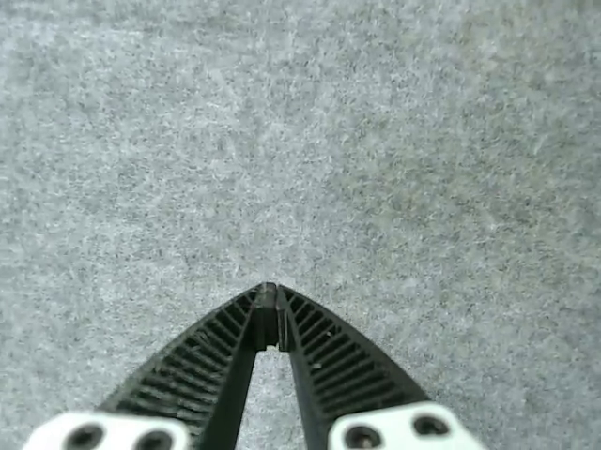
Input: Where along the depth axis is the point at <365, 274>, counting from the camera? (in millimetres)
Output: 175 millimetres.
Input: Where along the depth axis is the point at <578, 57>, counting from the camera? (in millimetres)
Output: 155 millimetres.
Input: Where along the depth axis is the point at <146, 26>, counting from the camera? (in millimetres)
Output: 169 millimetres.
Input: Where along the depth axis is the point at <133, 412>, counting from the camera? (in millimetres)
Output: 79 millimetres.
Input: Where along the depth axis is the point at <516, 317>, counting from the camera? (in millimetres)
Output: 172 millimetres.
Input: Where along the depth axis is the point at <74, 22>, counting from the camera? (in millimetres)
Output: 171 millimetres.
